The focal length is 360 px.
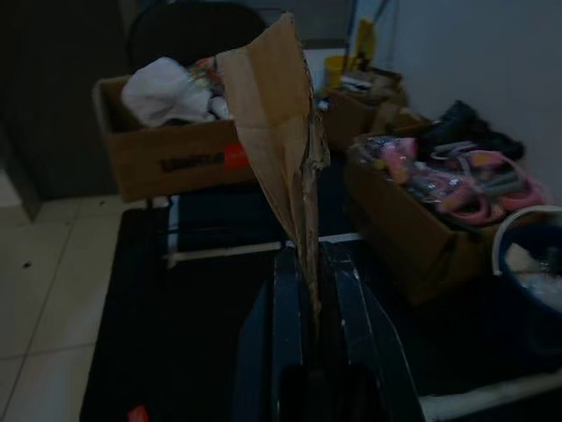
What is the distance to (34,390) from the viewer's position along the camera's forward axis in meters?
0.91

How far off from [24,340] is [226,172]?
76.0cm

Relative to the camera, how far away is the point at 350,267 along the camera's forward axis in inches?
3.37

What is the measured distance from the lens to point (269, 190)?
10.3 centimetres

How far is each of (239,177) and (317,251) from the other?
2.778 feet

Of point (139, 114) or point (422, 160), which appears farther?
point (422, 160)

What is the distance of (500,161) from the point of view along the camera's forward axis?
3.316 feet

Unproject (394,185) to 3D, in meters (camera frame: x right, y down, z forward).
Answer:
(0.322, -0.067, 1.049)

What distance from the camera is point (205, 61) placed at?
0.95 meters

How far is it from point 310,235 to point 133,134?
2.458 feet

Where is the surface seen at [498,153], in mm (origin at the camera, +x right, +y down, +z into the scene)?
(611, -158, 1024)

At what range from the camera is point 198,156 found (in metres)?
0.84

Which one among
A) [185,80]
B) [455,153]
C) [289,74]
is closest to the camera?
[289,74]

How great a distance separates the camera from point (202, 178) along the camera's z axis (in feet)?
2.90

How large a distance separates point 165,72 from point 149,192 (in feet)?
0.91

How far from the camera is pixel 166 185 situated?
2.819 feet

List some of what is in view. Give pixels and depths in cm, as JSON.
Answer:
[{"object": "torn brown scrap", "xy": [285, 132], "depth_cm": 10.4}]

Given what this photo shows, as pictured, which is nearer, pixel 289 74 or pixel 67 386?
pixel 289 74
